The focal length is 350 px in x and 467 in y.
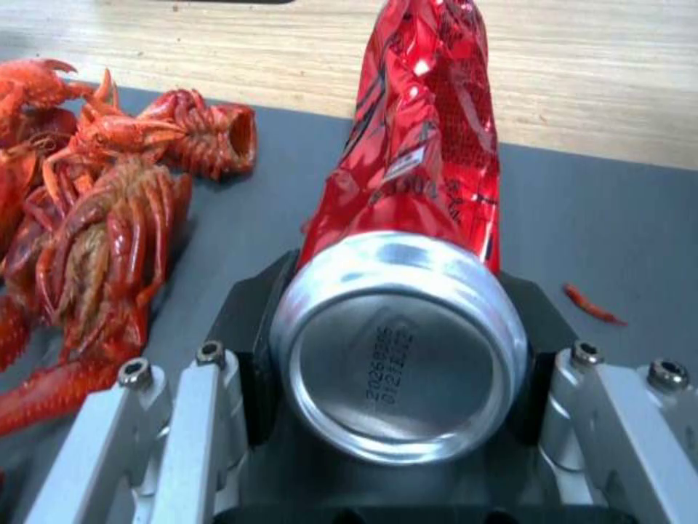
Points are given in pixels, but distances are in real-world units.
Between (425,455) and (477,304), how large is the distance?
37mm

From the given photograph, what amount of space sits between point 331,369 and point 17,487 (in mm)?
102

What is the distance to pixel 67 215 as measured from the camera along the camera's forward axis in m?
0.119

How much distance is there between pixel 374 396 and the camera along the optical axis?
0.088 m

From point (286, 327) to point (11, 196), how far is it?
13.5 cm

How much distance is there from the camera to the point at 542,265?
0.141 meters

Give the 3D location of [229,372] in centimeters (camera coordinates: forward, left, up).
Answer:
(7.8, 2.7, -1.8)

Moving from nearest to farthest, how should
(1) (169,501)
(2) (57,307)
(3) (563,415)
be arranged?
(1) (169,501), (3) (563,415), (2) (57,307)

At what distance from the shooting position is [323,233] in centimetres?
9.6

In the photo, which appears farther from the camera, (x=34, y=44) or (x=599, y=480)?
(x=34, y=44)

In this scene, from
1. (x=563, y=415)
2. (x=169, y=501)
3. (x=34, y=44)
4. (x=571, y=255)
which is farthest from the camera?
(x=34, y=44)

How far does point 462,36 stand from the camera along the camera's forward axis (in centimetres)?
13.3

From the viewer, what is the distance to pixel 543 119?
0.662ft

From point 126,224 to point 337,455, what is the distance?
9.1 cm

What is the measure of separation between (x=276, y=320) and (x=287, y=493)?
0.043 meters

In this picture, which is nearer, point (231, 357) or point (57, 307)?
point (231, 357)

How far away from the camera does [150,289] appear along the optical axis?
0.406ft

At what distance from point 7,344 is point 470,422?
0.443 feet

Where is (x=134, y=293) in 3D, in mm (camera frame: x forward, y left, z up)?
(120, 74, -8)

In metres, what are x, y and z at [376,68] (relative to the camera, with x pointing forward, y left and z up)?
(0.136, -0.010, 0.057)

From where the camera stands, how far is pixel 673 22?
0.273 meters

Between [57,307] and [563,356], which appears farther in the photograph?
[57,307]

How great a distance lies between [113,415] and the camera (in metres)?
0.064
